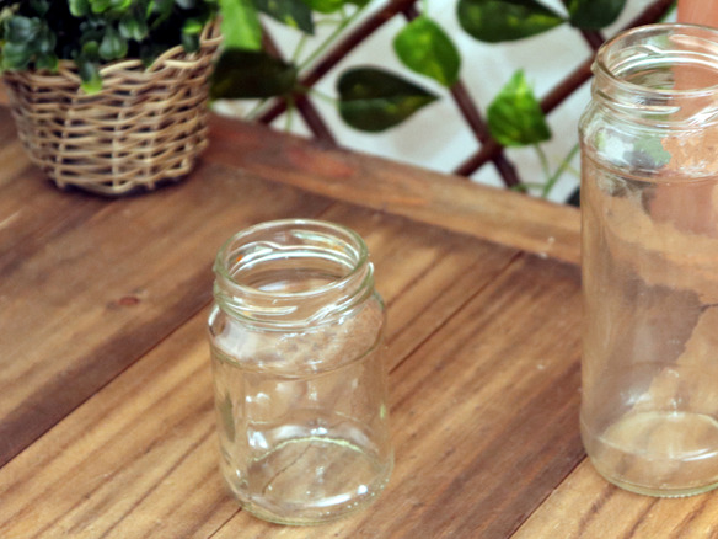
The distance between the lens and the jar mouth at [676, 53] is 68.2cm.
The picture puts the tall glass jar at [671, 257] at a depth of 71.1cm.
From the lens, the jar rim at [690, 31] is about 67.7cm away.
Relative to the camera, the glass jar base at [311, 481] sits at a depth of 71.0cm.
